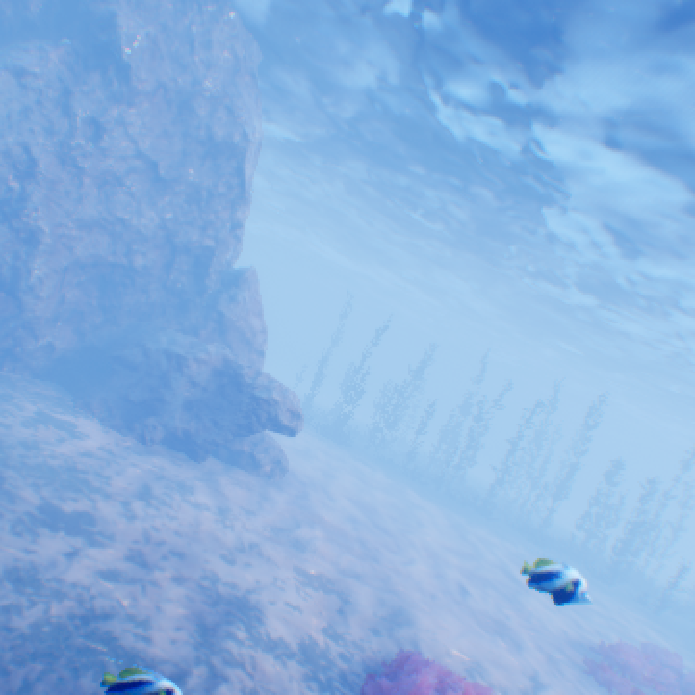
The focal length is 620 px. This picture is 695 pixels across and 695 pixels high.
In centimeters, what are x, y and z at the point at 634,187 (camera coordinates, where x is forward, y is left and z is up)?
(1938, -840, 459)

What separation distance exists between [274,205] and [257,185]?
4.21 metres

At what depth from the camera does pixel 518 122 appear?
61.4ft

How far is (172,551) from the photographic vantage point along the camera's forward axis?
10.8 m

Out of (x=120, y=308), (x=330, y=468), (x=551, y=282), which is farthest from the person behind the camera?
(x=551, y=282)

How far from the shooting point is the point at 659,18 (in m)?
12.5

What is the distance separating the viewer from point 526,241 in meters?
29.0

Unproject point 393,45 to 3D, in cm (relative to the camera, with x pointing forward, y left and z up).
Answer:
(1775, -116, 808)

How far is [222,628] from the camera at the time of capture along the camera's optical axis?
8977 mm

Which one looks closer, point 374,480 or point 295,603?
point 295,603

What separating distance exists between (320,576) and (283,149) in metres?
24.8

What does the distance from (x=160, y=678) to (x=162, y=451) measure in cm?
1221

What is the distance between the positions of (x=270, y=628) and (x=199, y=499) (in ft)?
16.8

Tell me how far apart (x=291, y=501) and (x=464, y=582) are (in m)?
5.74

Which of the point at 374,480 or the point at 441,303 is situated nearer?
the point at 374,480

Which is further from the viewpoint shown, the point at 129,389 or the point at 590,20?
the point at 129,389

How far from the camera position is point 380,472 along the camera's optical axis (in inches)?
1217

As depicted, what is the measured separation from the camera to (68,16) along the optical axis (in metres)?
18.2

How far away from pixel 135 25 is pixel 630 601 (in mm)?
29913

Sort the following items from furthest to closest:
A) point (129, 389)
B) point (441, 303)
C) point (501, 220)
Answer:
1. point (441, 303)
2. point (501, 220)
3. point (129, 389)

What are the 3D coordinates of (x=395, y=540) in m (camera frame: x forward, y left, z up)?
(19.14, -1.46, -6.18)

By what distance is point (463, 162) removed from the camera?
23.5 meters

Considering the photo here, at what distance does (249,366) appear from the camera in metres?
18.0
